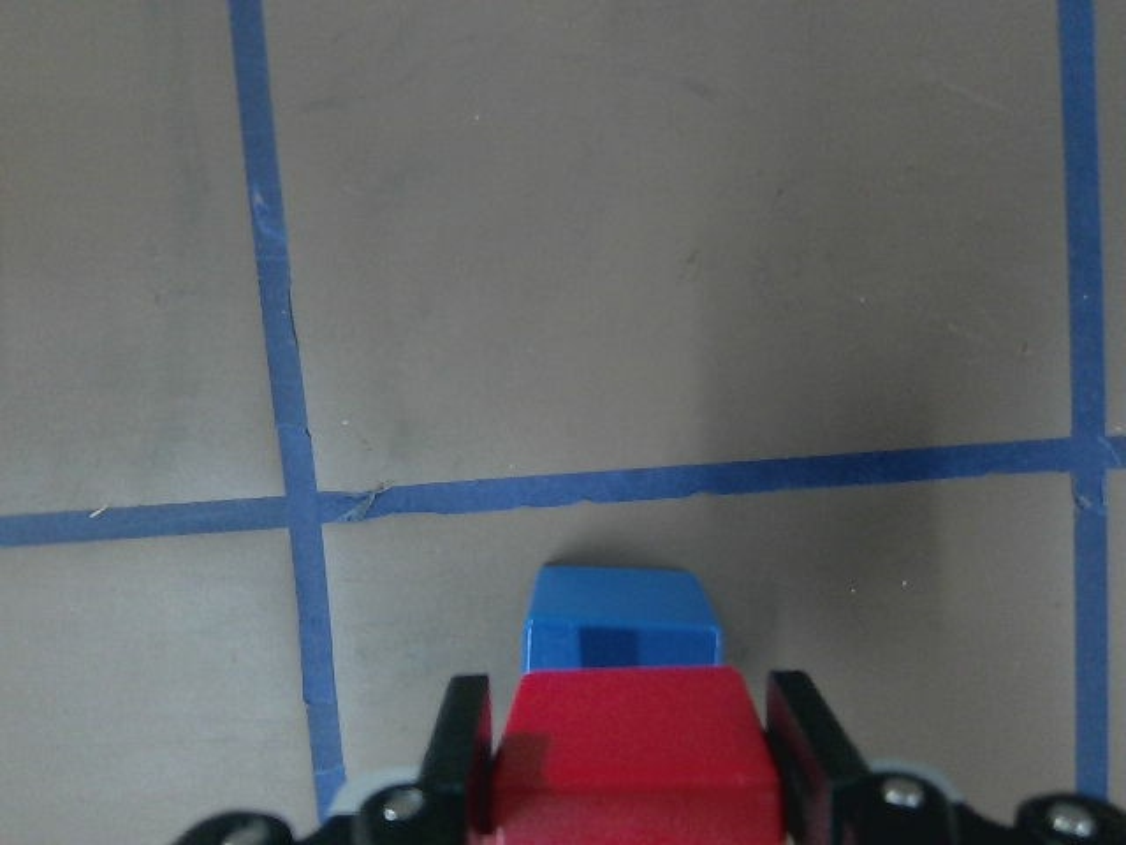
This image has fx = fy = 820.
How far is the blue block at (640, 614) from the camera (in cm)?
21.4
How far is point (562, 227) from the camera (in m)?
0.241
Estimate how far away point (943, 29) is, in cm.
23.2
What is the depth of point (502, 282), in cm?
24.4
